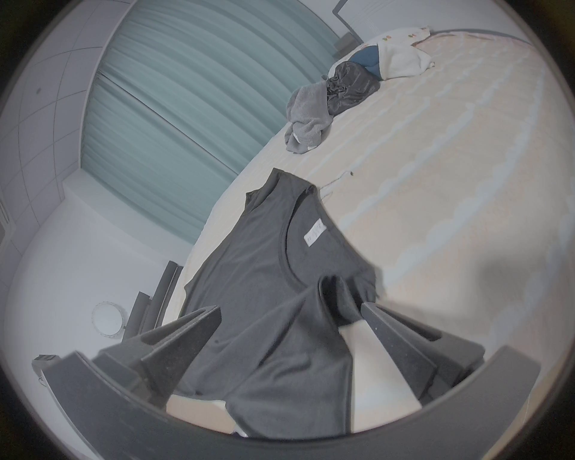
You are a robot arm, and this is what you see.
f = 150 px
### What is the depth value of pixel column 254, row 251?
About 276 millimetres

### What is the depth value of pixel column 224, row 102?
About 1115 millimetres

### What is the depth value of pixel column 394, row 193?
About 133 millimetres

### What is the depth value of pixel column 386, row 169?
About 154 millimetres

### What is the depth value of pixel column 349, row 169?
About 205 millimetres

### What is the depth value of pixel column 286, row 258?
About 200 millimetres

